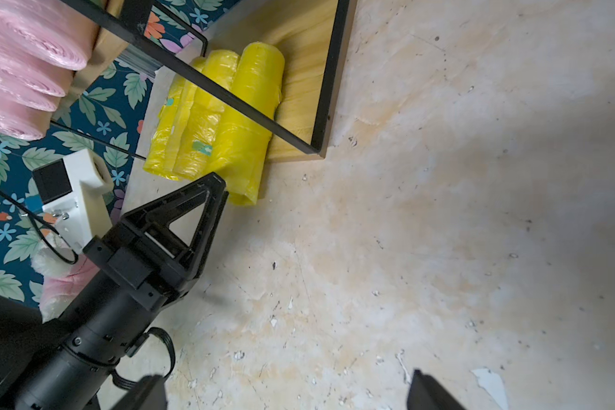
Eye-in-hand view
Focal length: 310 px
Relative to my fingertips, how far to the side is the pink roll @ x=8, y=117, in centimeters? 23.3 to the left
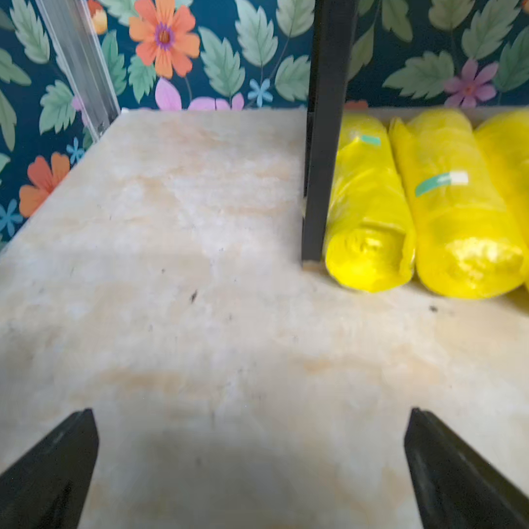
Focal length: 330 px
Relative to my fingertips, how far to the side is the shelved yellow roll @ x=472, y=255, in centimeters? 11.3 to the right
